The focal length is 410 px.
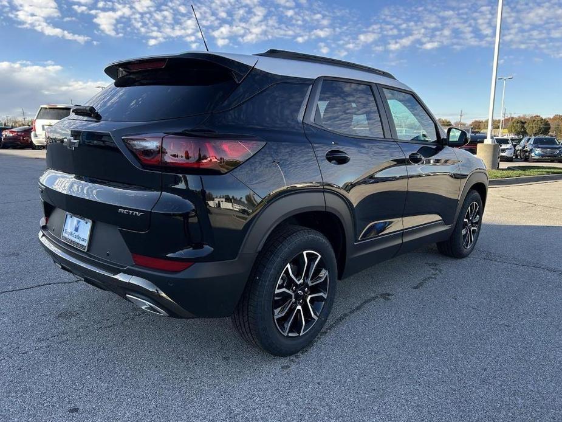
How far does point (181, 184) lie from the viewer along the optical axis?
2.04m

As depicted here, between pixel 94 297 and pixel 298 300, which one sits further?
pixel 94 297

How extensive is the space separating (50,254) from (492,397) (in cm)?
280

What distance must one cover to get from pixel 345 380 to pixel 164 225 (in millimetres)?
1355

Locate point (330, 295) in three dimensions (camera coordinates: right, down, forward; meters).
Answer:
(0.34, 0.57, 2.81)

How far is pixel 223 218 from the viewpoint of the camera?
211 centimetres

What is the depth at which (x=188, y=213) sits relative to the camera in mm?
2035

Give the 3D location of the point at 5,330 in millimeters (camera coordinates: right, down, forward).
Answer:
(-1871, 810, 2791)

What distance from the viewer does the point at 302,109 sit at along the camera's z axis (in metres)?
2.63

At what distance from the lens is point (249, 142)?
7.27 ft

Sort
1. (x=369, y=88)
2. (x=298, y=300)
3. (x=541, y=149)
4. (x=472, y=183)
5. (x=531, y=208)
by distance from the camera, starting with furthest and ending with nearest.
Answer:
(x=541, y=149), (x=531, y=208), (x=472, y=183), (x=369, y=88), (x=298, y=300)

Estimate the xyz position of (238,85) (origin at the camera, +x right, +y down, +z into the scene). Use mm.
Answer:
(-241, -710, 2330)

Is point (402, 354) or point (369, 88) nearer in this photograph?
point (402, 354)

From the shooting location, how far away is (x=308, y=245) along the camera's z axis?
2553 mm

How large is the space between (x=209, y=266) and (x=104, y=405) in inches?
34.9

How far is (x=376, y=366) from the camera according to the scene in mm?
2518

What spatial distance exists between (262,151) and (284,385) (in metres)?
1.32

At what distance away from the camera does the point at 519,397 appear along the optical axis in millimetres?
2262

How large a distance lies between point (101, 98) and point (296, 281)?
1773 millimetres

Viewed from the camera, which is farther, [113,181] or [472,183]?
[472,183]

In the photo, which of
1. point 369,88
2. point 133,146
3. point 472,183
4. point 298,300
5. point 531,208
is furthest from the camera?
point 531,208

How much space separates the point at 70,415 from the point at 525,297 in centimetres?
359

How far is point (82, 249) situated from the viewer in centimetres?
244
